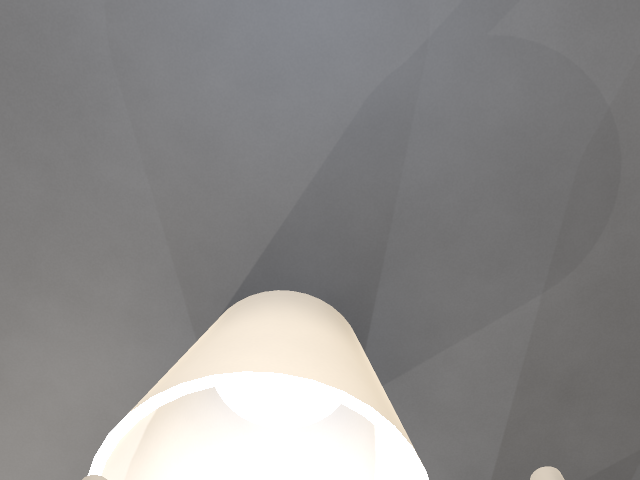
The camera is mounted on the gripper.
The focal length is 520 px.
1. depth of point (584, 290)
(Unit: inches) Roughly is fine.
8 inches
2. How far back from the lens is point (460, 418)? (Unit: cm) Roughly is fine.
21 centimetres
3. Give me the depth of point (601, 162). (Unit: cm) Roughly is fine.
18 centimetres
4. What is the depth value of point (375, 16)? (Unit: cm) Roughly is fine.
16 centimetres
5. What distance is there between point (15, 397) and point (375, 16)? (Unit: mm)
197 millimetres
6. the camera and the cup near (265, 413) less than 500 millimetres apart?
yes
